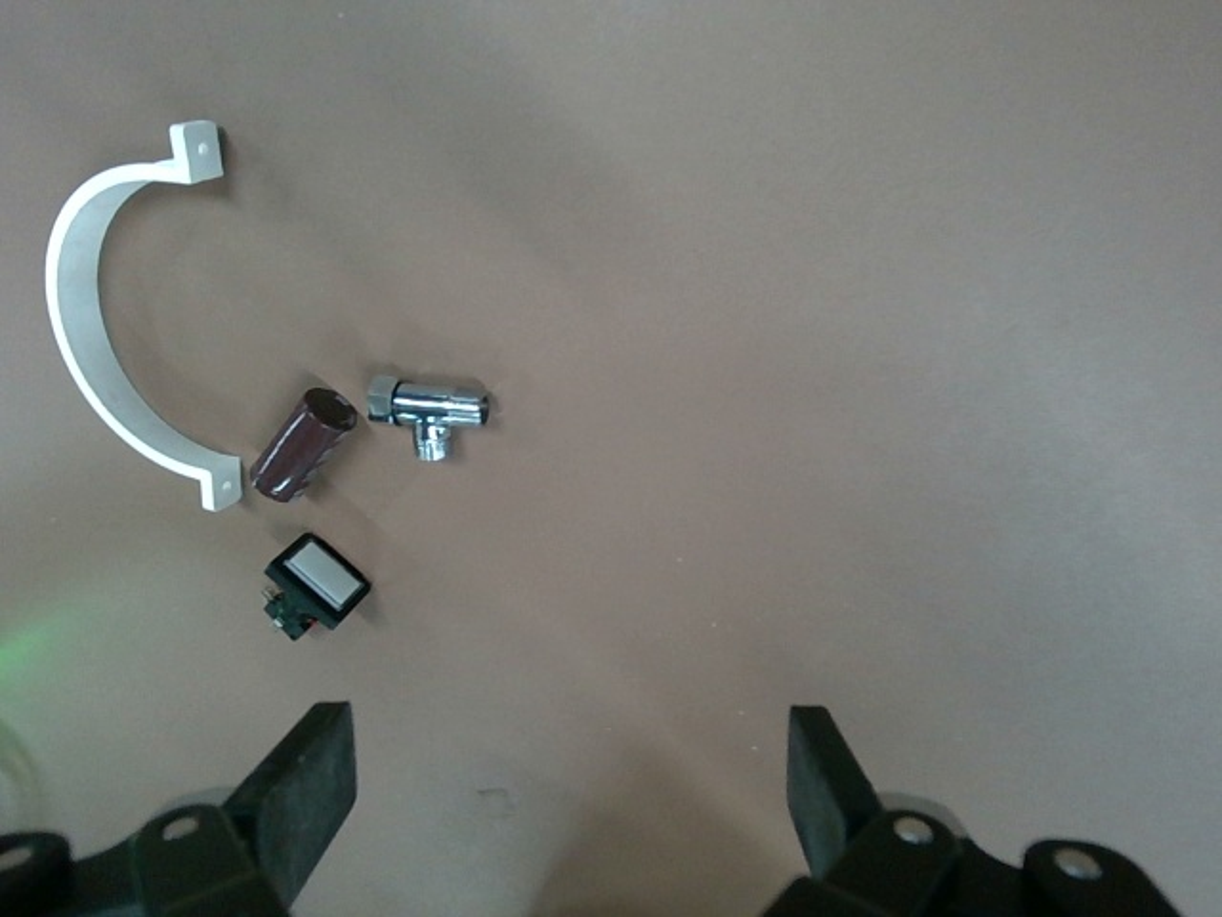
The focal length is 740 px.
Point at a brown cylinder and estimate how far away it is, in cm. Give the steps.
Position in the image: (304, 442)
Opposite edges: (260, 493), (342, 395)
Size in pixels = √((342 - 260)² + (493 - 395)²) = 128 px
True size ≈ 6.9 cm
Depth = focal length × true size / size in pixels = 740 × 6.9 / 128 = 39.9 cm
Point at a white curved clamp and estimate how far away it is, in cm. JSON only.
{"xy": [94, 325], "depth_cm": 39.8}
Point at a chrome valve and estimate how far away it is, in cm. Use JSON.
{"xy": [430, 407], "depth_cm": 36.2}
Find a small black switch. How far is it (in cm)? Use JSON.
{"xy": [316, 585], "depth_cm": 40.7}
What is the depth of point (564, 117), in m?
0.321
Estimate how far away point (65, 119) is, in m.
0.363
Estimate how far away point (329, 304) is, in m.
0.374
